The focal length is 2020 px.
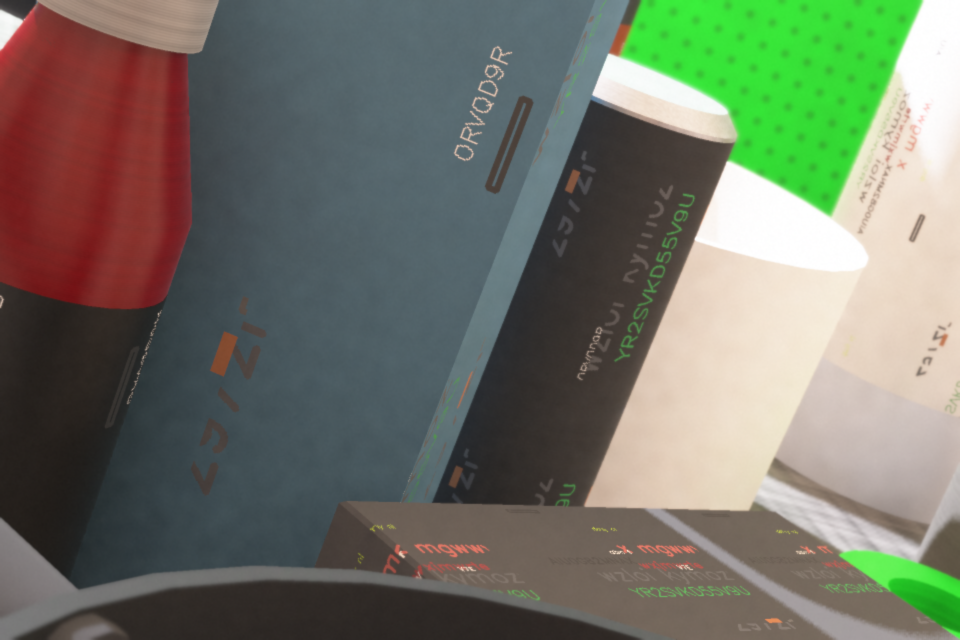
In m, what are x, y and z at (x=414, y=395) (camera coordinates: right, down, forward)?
(-0.012, 0.014, 0.367)

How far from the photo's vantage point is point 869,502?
69.3cm

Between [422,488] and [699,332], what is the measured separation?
0.14 meters

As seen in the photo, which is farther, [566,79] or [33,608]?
[566,79]

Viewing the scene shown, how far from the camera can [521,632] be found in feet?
0.81

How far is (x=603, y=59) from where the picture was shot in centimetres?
40.6

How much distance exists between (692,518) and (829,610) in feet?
0.12

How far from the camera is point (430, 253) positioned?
361 millimetres

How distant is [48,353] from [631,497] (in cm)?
23.5

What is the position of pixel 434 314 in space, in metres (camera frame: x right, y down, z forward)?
(-0.008, -0.001, 0.363)

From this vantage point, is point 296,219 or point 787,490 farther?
point 787,490

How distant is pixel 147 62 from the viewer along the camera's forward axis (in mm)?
329

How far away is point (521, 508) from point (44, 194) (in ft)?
0.35

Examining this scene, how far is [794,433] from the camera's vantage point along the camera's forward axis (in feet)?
2.31

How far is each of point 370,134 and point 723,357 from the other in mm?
192

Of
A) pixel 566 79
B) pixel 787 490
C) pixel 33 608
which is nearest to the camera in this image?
pixel 33 608

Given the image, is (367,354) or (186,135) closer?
(186,135)

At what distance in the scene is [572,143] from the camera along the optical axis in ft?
1.36

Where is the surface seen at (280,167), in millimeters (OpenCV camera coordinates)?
(-36, -27, 363)

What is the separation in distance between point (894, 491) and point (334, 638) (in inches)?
19.07

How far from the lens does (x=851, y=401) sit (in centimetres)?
69.0

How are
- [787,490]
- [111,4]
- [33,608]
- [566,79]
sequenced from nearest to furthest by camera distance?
[33,608] → [111,4] → [566,79] → [787,490]

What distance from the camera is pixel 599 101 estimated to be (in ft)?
1.39
